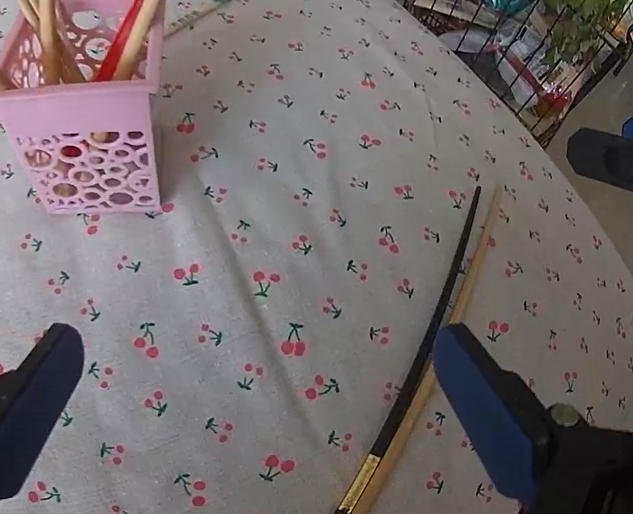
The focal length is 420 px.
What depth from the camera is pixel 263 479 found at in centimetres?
18.0

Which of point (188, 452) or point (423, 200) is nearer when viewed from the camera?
point (188, 452)

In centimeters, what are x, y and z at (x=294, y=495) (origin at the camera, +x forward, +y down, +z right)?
(18.0, 11.7, -0.7)

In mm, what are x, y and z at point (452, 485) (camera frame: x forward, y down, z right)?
(196, 126, 78)

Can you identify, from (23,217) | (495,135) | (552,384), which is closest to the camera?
(23,217)

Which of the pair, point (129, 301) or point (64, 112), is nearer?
point (64, 112)

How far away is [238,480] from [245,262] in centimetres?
11.5

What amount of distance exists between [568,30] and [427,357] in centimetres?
35.7

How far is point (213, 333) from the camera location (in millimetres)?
204

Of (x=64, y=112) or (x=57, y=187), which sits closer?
(x=64, y=112)

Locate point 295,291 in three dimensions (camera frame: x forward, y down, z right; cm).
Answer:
(22.4, 1.9, -1.1)

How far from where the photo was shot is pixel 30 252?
0.190 metres

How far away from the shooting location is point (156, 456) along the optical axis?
6.72 inches

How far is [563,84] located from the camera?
424 mm

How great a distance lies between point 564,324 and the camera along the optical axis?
255 mm

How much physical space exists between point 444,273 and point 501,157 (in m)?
0.128

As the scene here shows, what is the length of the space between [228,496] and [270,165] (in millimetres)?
191

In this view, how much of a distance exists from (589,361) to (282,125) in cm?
28.0

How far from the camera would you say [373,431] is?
0.203 m

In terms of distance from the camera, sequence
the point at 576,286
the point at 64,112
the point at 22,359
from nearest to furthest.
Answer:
the point at 64,112 < the point at 22,359 < the point at 576,286

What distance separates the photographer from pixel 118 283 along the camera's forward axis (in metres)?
0.200

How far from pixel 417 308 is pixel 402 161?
107 mm

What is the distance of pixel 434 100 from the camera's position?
32.3 cm
